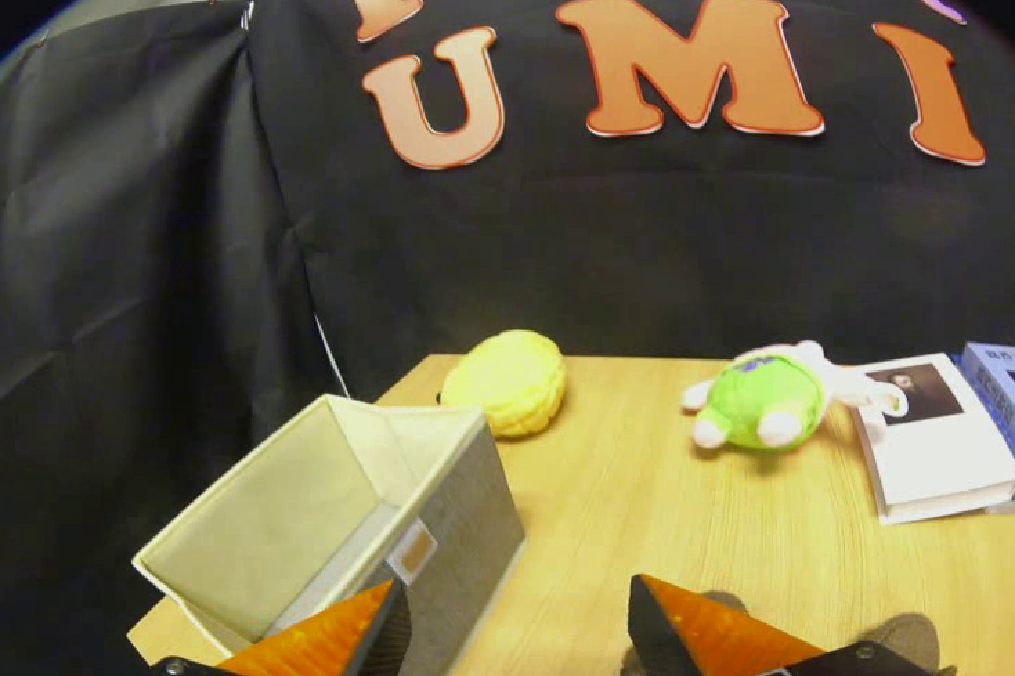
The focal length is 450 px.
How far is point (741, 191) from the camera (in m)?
0.522
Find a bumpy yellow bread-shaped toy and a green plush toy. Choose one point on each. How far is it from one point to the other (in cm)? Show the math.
Bumpy yellow bread-shaped toy: at (505, 382), depth ≈ 51.8 cm
Green plush toy: at (775, 389), depth ≈ 36.6 cm
Difference in the image plane ≈ 24.8 cm
Depth difference = 51.8 - 36.6 = 15.2 cm
Straight-line distance = √(difference in the image plane² + depth difference²) = √(24.8² + 15.2²) = 29.1 cm
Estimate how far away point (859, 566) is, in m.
0.275
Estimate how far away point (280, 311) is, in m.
0.871
